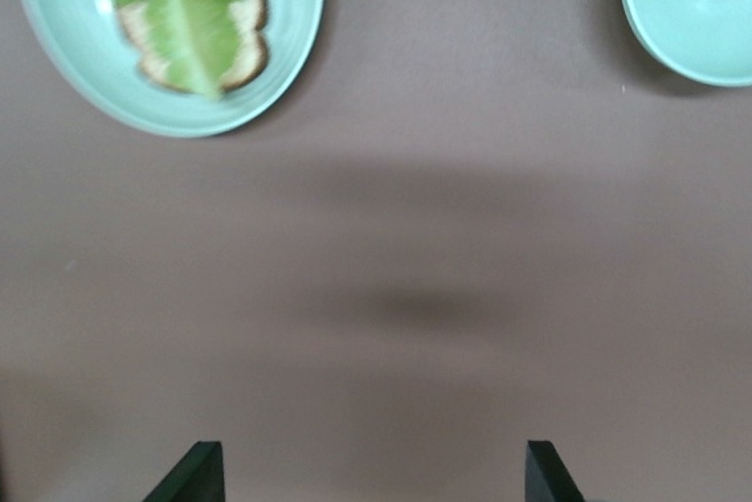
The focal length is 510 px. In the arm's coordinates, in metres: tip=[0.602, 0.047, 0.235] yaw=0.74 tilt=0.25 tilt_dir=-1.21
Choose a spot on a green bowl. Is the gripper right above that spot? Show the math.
Green bowl: at (728, 8)
Where the gripper would land: (422, 243)
Error right in the image ≈ 0.195 m
Error up in the image ≈ 0.157 m
Image right, in the arm's axes = (cos(yaw), sin(yaw)) = (cos(0.74), sin(0.74)) = (0.738, 0.674)
Image up, in the arm's axes = (-sin(yaw), cos(yaw)) = (-0.674, 0.738)
Move = error right · image right + error up · image up = 0.195 · (0.738, 0.674) + 0.157 · (-0.674, 0.738) = (0.038, 0.247) m
New position = tip + move = (0.602, 0.047) + (0.038, 0.247) = (0.640, 0.294) m
Length of the move = √(0.038² + 0.247²) = 0.250 m
Lined up (within 0.02 m)? 0.250 ≥ 0.02, so no
